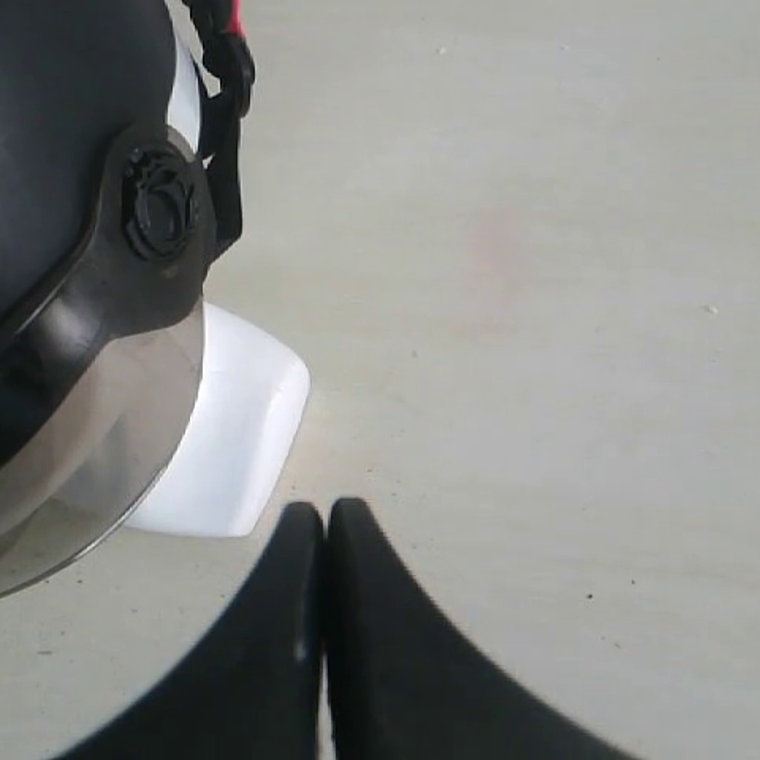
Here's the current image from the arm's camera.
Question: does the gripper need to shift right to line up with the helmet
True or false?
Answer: False.

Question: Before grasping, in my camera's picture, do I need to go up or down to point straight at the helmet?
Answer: Up.

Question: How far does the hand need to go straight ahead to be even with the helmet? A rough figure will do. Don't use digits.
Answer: Ten centimetres.

